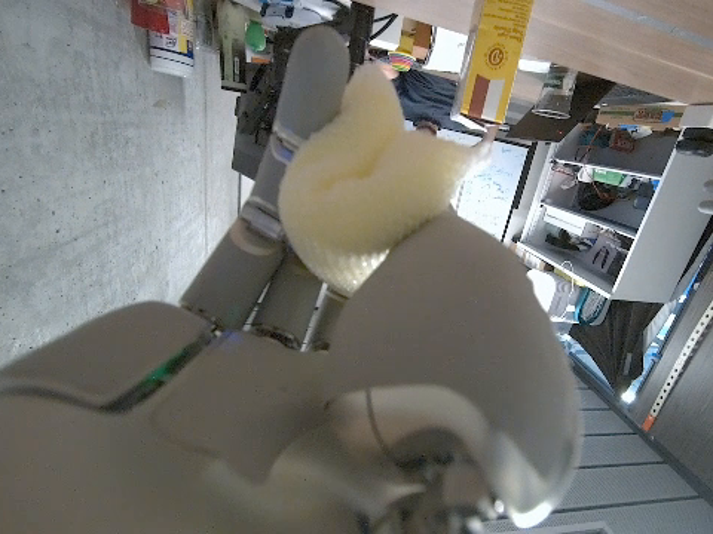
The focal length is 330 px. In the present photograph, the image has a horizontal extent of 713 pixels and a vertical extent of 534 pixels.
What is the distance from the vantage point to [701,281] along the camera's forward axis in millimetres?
1660

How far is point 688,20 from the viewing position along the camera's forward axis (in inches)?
15.12

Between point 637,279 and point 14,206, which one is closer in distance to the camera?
point 14,206

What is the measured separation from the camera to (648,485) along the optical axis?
5.248ft

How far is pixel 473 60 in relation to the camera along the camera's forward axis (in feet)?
0.997

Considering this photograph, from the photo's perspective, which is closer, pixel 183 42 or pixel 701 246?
pixel 183 42

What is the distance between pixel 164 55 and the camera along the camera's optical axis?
97.4 centimetres

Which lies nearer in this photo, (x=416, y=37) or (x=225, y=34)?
(x=416, y=37)

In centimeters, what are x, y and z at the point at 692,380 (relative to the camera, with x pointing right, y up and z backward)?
(187.8, -58.7, -164.3)

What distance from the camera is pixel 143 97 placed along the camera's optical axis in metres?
0.991

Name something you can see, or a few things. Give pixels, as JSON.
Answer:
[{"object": "sponge", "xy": [363, 175]}]

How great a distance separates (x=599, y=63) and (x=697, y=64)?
0.149 meters

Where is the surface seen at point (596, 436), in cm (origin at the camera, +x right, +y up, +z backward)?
(150.0, -98.3, -189.1)

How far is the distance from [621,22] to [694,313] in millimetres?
2057

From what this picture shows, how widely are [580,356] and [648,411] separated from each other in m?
0.602

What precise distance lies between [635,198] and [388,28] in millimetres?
2011

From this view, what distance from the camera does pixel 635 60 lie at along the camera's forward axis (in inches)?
21.42

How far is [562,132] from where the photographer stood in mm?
841
